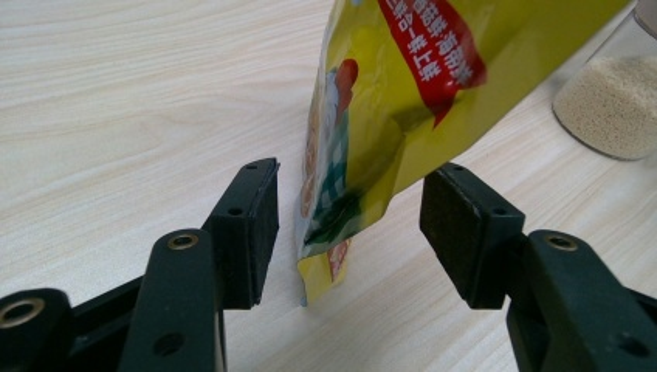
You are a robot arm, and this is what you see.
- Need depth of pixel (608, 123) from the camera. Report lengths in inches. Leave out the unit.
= 9.0
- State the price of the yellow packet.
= Can't tell from the photo.
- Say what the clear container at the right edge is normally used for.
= Storing dry goods or seasonings.
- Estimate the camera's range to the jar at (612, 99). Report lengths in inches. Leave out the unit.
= 8.8
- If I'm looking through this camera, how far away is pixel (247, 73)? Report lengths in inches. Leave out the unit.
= 9.0
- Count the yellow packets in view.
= There is one yellow packet.
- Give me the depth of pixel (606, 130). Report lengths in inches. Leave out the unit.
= 9.2
